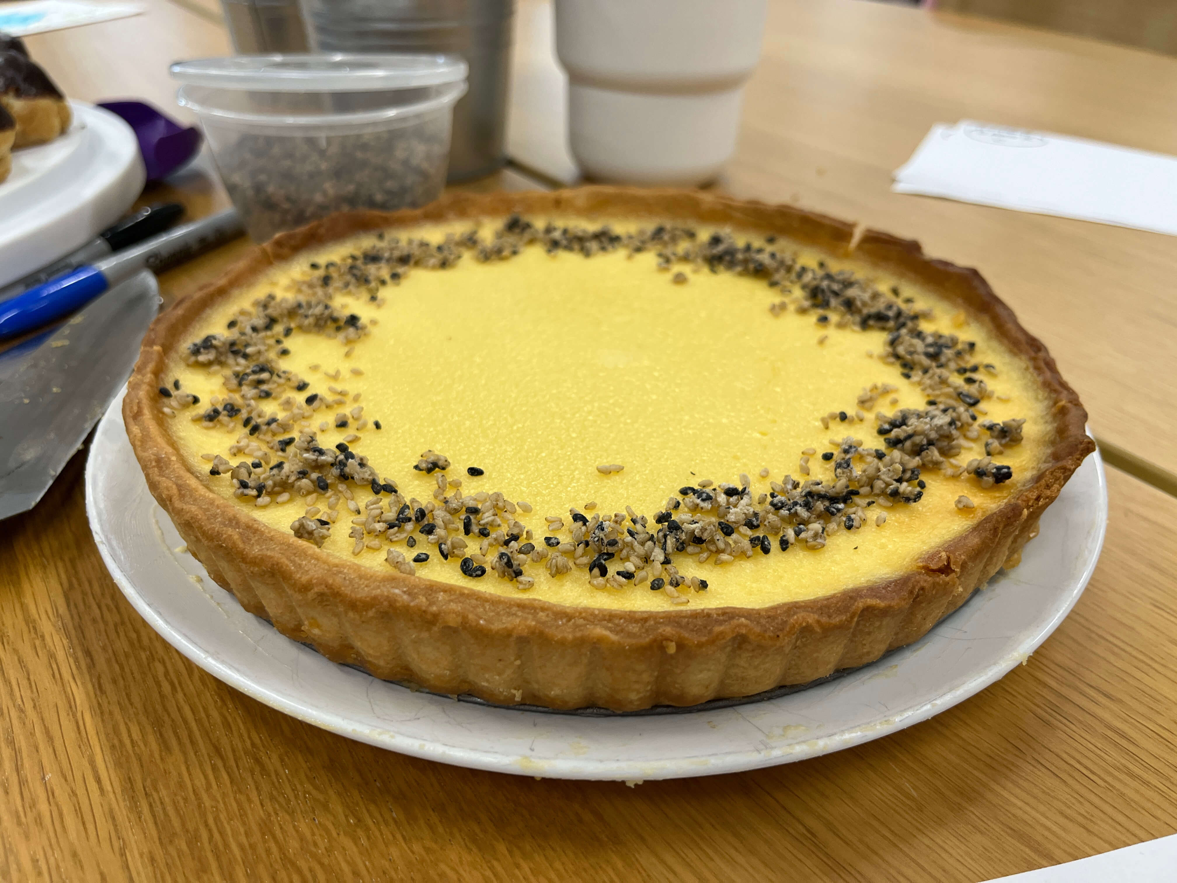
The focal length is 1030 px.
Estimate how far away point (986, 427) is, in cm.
28.2
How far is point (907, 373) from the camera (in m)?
0.307
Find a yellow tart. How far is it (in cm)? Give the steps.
Location: (597, 443)
Endpoints: (131, 436), (1084, 450)
Size in the image = √((1084 − 131)² + (450 − 436)²) = 953 px
True size ≈ 25.5 cm
Distance = focal length × true size / size in the image = 1030 × 25.5 / 953 = 27.6 cm
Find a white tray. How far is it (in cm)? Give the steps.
Location: (552, 733)
Endpoints: (128, 599), (1025, 656)
Size in the image = √((1025 − 128)² + (656 − 599)²) = 899 px
True size ≈ 19.5 cm
Distance = focal length × true size / size in the image = 1030 × 19.5 / 899 = 22.3 cm
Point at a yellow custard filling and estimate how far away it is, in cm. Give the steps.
Location: (612, 404)
Endpoints: (167, 376), (1043, 446)
Size in the image = √((1043 − 167)² + (446 − 376)²) = 879 px
True size ≈ 25.1 cm
Distance = focal length × true size / size in the image = 1030 × 25.1 / 879 = 29.4 cm
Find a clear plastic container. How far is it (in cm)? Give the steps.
Location: (324, 131)
Endpoints: (204, 131), (451, 126)
Size in the image = √((451 − 204)² + (131 − 126)²) = 247 px
True size ≈ 9.3 cm
Distance = focal length × true size / size in the image = 1030 × 9.3 / 247 = 38.8 cm
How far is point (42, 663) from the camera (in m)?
0.246
